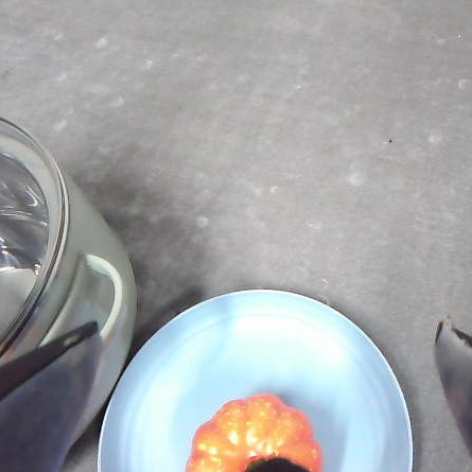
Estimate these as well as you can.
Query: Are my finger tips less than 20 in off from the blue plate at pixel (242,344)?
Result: Yes
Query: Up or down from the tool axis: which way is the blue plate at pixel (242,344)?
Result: Down
